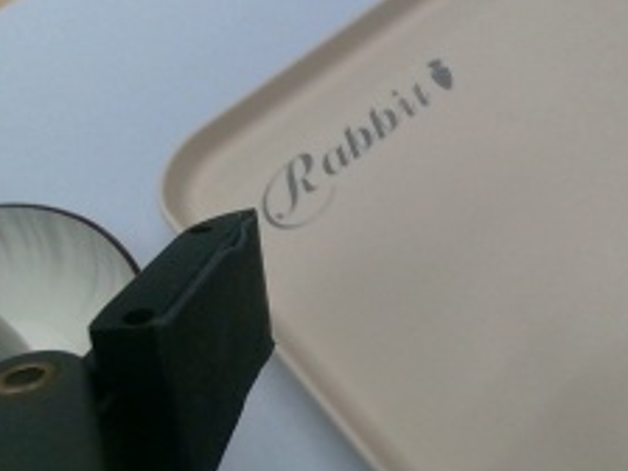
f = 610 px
Checking: how far is point 545,166 from my camera right now (centimeters)? 21cm.
I'd like the distance from the camera to point 604,214. Give it in centimeters. 19cm.
Which has the larger depth value, point 144,130 or point 500,276? Point 144,130.
Of point 419,113 and point 102,189, which lies nearer to the camera? Point 419,113.
Compute the depth of point 623,290 in camera coordinates. Give it in centimeters. 18cm.
Give an estimate of the distance between point 545,166 and point 623,290. Give it in centimeters. 6cm.
Distance between point 144,130 and point 604,214 please
Give it in centimeters. 21cm.
